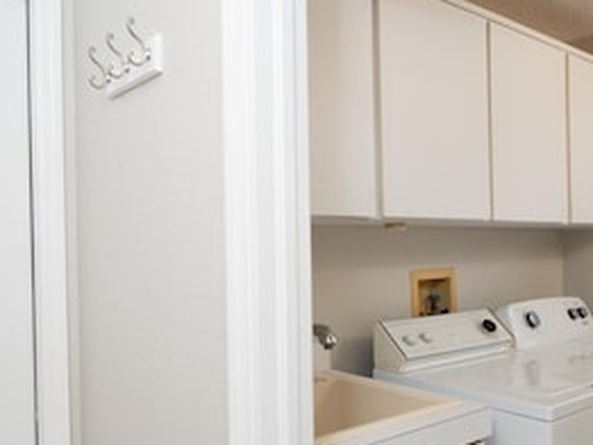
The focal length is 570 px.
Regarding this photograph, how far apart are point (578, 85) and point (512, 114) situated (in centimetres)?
57

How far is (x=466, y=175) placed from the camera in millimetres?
1975

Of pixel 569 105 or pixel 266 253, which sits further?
pixel 569 105

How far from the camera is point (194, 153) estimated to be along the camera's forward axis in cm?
106

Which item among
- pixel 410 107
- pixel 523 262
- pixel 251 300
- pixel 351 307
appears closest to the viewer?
pixel 251 300

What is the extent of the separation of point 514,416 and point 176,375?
0.99 metres

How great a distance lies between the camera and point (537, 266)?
2.95 meters

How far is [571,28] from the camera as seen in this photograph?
2.93 metres

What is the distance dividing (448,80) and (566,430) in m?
1.12

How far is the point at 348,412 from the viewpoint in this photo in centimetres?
172

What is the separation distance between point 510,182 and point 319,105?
3.20ft

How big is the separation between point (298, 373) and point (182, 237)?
343 mm

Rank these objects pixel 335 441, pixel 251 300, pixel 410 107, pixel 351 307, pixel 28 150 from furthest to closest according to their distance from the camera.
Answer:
pixel 351 307 > pixel 410 107 > pixel 28 150 > pixel 335 441 > pixel 251 300

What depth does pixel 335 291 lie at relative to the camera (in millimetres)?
2065

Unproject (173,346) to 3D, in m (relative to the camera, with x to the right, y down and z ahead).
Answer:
(-0.25, 0.25, 1.11)

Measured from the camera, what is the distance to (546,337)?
8.11 feet

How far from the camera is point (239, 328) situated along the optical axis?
0.94 m

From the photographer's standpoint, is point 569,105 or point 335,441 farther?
point 569,105

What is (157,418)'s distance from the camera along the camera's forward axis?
117 cm

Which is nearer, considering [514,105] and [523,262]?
[514,105]

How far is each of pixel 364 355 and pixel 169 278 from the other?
1.18m

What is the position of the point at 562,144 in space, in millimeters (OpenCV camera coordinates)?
(1101, -317, 2425)

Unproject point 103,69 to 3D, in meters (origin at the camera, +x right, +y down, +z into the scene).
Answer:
(-0.45, -0.35, 1.34)
